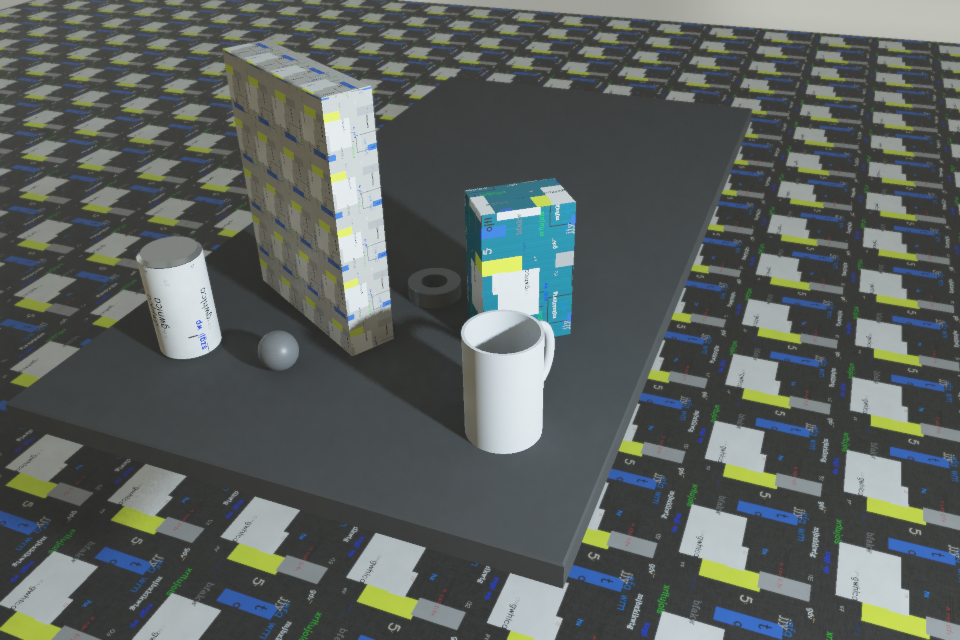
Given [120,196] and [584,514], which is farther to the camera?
[120,196]

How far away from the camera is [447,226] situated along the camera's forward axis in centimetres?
121.5

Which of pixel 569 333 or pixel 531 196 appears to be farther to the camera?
pixel 569 333

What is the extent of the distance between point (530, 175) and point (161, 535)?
1048 millimetres

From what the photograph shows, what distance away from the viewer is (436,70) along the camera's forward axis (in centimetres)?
430.0

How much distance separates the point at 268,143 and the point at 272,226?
11.1cm

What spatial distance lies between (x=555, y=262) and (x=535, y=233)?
1.75 inches

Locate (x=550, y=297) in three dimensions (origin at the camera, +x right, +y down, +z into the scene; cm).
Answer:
(7.6, -2.4, 94.9)

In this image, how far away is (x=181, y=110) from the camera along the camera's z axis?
3.882 m

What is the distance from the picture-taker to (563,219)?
2.960ft

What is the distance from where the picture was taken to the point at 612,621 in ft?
5.110

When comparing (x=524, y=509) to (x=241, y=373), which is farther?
(x=241, y=373)

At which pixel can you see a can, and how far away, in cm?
(179, 297), 91.0 cm

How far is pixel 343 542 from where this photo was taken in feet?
5.666

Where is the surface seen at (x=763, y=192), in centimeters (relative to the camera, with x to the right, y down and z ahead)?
(98.6, -44.4, 304.7)

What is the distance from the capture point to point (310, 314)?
39.81 inches

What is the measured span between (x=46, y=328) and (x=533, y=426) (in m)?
2.016

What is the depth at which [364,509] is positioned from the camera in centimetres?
76.5
